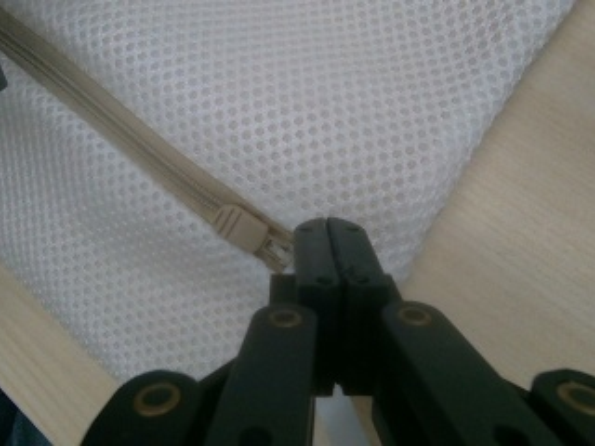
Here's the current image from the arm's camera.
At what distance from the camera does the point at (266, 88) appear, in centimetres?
Looks like 13.4 cm.

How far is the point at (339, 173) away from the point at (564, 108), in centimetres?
Around 7.0 cm, point to point.

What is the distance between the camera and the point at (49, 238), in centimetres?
Approximately 14.1 cm.

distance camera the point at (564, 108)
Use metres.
The camera is 0.121 m from the point at (564, 108).

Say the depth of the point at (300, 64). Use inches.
5.3 in from the camera.

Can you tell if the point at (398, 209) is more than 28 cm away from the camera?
Nope

